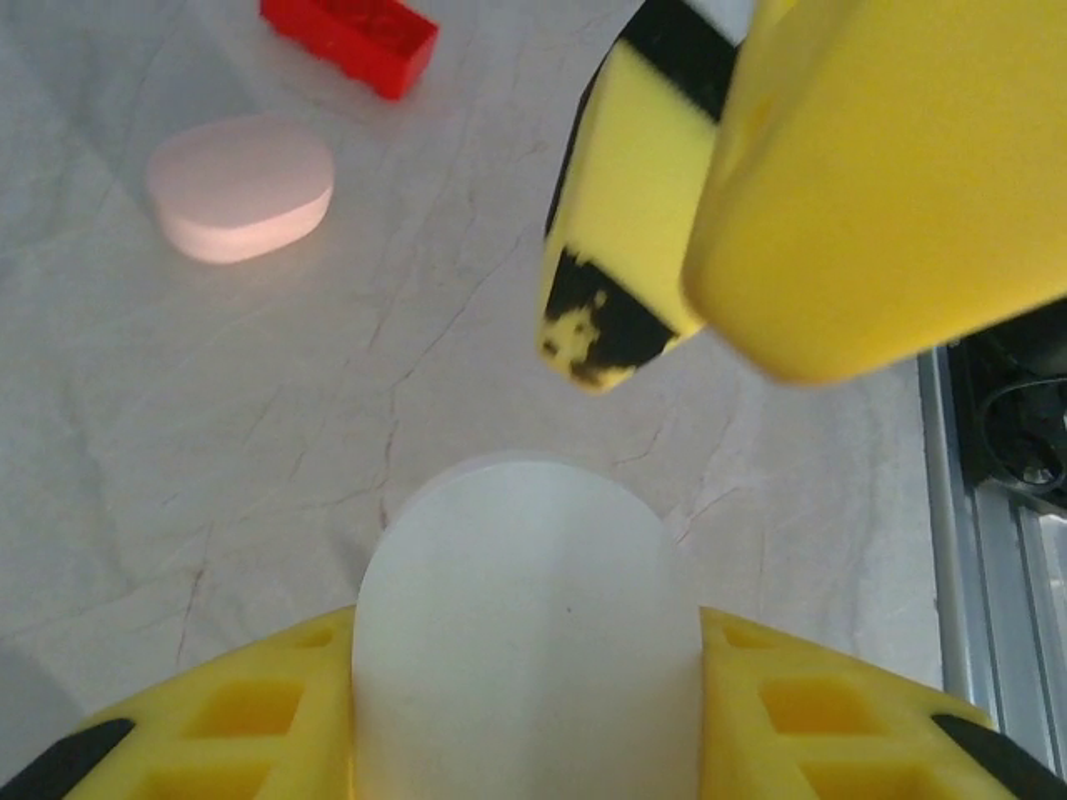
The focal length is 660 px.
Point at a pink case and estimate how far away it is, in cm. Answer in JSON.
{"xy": [242, 187], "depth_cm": 20.6}
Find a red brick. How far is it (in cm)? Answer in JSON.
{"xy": [350, 37], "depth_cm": 25.7}
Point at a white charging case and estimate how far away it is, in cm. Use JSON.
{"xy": [525, 642], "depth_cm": 6.9}
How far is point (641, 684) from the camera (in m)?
0.071
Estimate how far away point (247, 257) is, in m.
0.220
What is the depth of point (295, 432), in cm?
20.7
